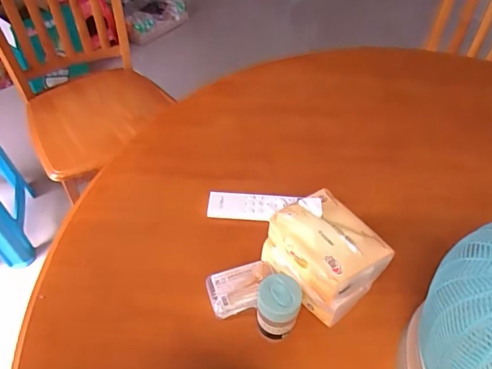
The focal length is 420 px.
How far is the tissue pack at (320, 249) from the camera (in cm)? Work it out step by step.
Opposite edges: (275, 213), (363, 295)
True size ≈ 15.2 cm
Size in the image = √((363 - 275)² + (295 - 213)²) = 120 px
Depth = focal length · true size / size in the image = 420 · 15.2 / 120 = 53.2 cm
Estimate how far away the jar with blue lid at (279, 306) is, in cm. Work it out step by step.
Opposite edges: (278, 273), (278, 340)
True size ≈ 7.9 cm
Size in the image = 340 - 273 = 67 px
Depth = focal length · true size / size in the image = 420 · 7.9 / 67 = 49.5 cm
